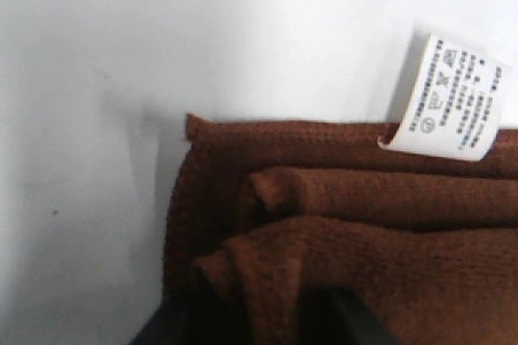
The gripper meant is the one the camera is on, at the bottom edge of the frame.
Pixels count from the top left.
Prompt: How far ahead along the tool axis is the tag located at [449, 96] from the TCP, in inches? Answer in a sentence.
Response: Along where the gripper points, the separation between its tips and the tag located at [449, 96] is 1.2 inches.

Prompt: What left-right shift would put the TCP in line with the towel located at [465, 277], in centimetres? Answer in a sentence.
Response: The left/right gap between the gripper fingers and the towel located at [465, 277] measures 4.6 centimetres right.

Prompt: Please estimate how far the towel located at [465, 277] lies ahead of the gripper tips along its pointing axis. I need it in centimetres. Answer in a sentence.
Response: The gripper's remaining advance to be level with the towel located at [465, 277] is 0.8 centimetres.

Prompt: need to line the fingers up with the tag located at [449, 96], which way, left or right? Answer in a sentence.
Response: To line up with the tag located at [449, 96], the gripper must shift right.

